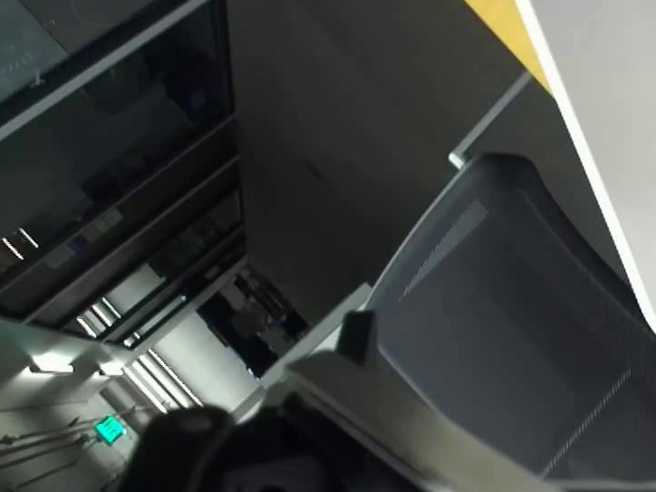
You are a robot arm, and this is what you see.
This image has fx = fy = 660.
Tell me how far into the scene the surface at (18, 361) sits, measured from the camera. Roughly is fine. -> Approximately 18 feet
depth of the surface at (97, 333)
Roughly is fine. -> Approximately 20 feet
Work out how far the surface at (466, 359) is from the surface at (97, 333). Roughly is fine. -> Approximately 19 feet
